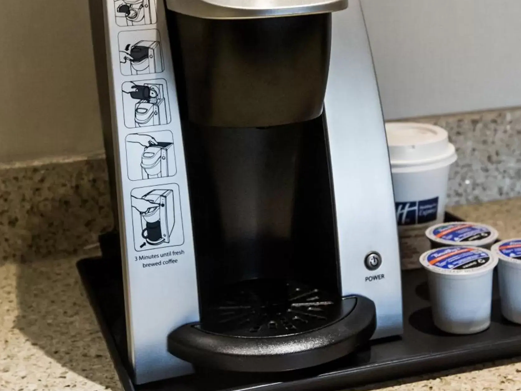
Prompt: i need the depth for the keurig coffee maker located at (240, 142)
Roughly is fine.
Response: Its depth is about 87 cm.

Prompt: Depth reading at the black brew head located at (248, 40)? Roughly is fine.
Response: About 77 cm.

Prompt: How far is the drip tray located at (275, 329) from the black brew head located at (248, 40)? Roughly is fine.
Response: About 18 cm, straight-line.

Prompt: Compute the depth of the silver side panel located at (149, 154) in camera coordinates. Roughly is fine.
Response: It's about 83 cm away.

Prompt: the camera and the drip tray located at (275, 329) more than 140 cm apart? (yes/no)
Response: No.

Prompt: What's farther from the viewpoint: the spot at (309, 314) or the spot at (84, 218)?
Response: The spot at (84, 218) is more distant.

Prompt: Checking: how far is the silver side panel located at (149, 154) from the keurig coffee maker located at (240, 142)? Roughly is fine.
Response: Around 7 cm, point to point.

